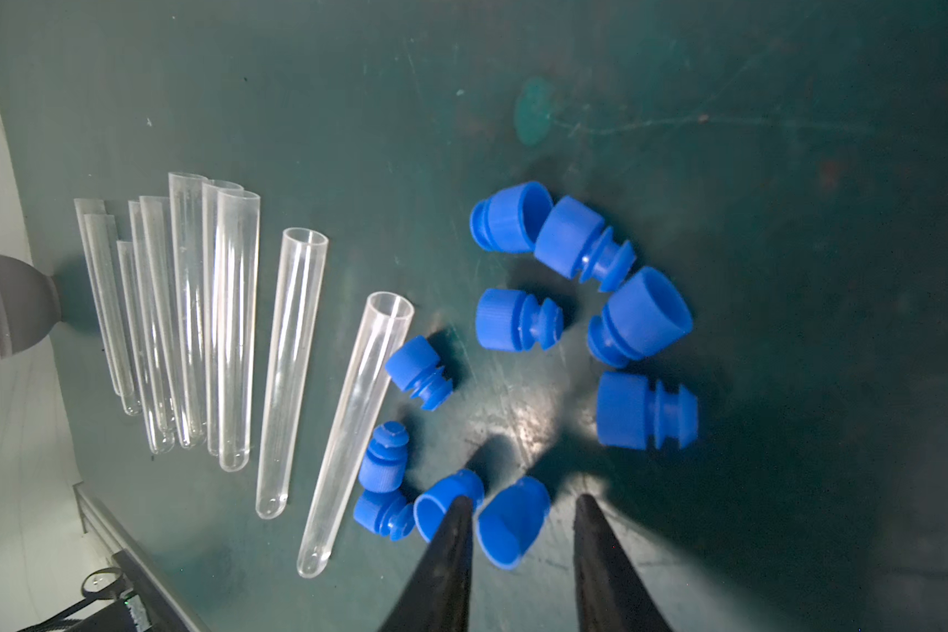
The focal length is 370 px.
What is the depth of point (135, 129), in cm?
24.5
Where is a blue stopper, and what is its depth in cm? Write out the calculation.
Pixel: (645, 316)
Edge pixels: (596, 357), (677, 290)
Size in the image = √((677 - 596)² + (357 - 290)²) = 105 px
Physical size ≈ 2.2 cm
Distance = focal length × physical size / size in the image = 370 × 2.2 / 105 = 7.8 cm
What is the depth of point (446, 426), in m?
0.132
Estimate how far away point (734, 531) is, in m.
0.088
